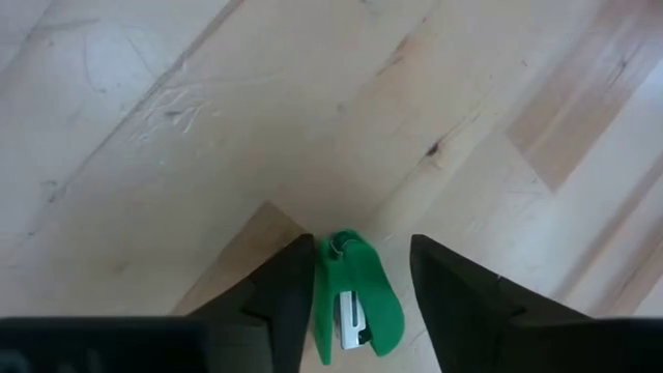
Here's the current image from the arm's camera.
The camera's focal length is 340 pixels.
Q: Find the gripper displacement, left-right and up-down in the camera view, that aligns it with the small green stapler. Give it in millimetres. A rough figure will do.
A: Left 3 millimetres and down 11 millimetres
